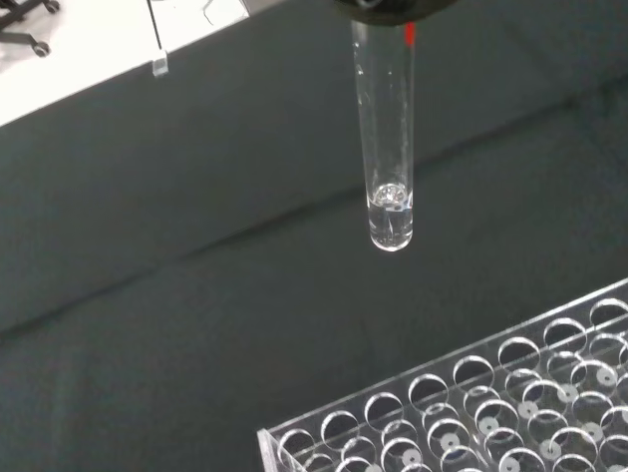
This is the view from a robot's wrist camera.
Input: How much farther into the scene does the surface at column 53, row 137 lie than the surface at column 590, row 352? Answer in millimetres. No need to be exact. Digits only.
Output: 382
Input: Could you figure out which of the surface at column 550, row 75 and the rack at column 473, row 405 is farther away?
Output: surface at column 550, row 75
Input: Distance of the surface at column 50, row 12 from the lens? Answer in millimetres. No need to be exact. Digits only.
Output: 2765
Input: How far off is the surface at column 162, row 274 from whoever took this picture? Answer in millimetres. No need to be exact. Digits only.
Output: 514
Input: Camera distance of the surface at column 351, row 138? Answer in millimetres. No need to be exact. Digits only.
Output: 542
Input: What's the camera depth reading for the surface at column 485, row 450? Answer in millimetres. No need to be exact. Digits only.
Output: 318
